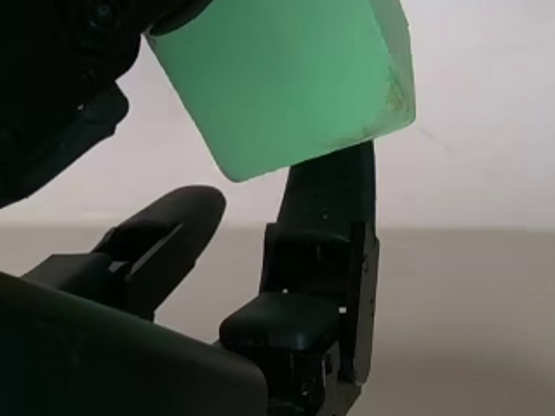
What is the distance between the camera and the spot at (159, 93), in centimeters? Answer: Close to 49.8 centimeters.
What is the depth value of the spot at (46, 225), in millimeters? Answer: About 644 millimeters from the camera.
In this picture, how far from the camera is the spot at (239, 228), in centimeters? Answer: The spot at (239, 228) sits about 72.8 centimeters away.
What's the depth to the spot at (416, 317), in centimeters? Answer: Around 91.1 centimeters.
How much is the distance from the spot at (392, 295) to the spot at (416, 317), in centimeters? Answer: Around 5.1 centimeters, point to point.
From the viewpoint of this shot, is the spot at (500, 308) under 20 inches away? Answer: no
